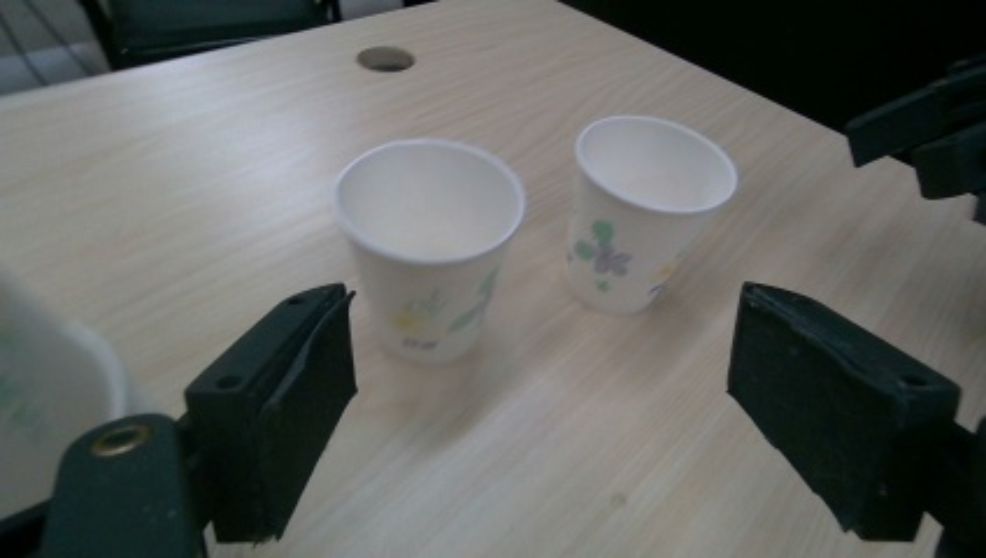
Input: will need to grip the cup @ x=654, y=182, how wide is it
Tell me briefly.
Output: The breadth of the cup @ x=654, y=182 is about 5.8 centimetres.
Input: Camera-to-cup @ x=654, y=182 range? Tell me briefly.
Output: The depth of the cup @ x=654, y=182 is 25.8 centimetres.
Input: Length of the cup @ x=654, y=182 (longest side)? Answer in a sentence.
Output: The physical length of the cup @ x=654, y=182 comes to roughly 9.6 centimetres.
